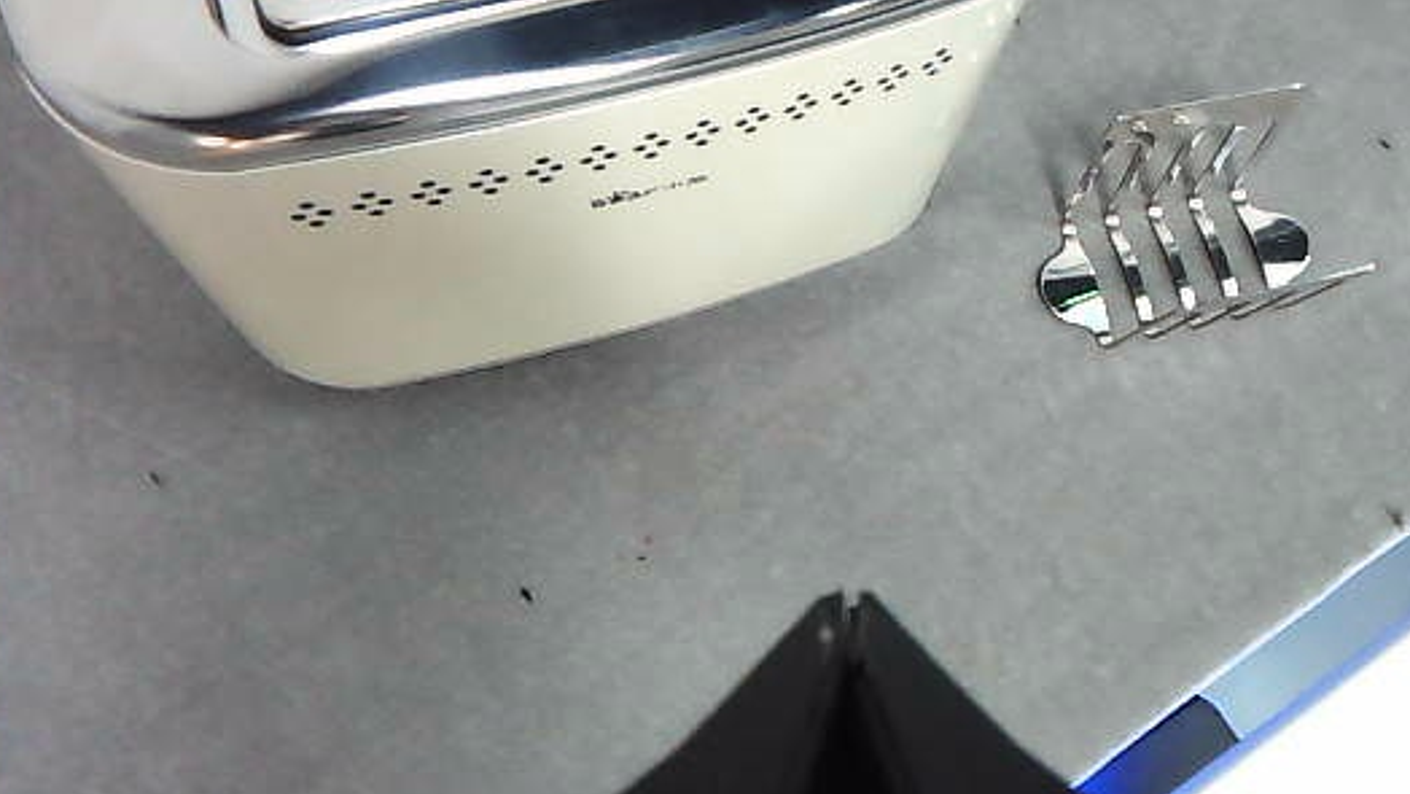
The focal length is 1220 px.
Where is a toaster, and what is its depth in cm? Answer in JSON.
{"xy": [458, 168], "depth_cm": 28.0}
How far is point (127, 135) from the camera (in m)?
0.249
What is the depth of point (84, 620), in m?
0.380
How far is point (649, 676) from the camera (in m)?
0.402
